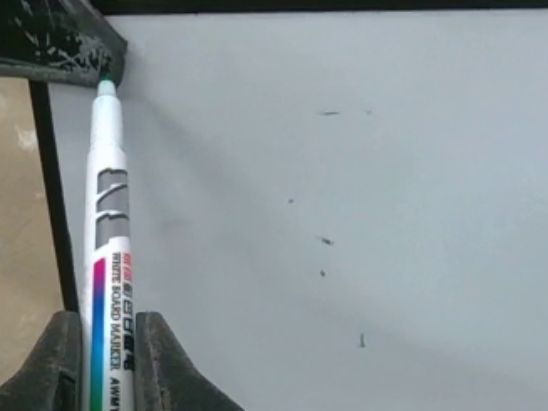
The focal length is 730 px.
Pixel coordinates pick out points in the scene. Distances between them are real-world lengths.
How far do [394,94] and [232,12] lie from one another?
0.052 metres

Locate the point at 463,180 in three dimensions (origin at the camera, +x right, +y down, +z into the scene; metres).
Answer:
(0.055, -0.007, 0.237)

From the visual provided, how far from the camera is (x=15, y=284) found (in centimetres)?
36.0

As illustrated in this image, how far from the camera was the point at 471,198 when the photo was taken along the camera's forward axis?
9.47 inches

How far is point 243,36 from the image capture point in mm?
206

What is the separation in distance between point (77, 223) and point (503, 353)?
0.521 ft

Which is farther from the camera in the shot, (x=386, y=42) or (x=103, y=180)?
(x=386, y=42)

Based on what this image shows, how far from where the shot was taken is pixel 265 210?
24.2cm

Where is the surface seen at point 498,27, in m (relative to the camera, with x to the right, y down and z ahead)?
(0.056, -0.046, 0.208)

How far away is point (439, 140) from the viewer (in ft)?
0.749

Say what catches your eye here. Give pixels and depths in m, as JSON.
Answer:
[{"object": "marker", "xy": [111, 257], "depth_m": 0.148}, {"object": "whiteboard", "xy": [468, 225], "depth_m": 0.247}]

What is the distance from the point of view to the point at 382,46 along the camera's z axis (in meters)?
0.210

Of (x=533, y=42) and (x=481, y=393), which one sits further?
(x=481, y=393)

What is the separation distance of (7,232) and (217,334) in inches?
6.15

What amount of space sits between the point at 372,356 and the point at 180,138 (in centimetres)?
11.5

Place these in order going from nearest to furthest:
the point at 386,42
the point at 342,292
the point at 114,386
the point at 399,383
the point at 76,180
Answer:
the point at 114,386 < the point at 386,42 < the point at 76,180 < the point at 342,292 < the point at 399,383

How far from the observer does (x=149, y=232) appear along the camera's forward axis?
0.247 m

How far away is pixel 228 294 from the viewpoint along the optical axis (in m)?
0.263
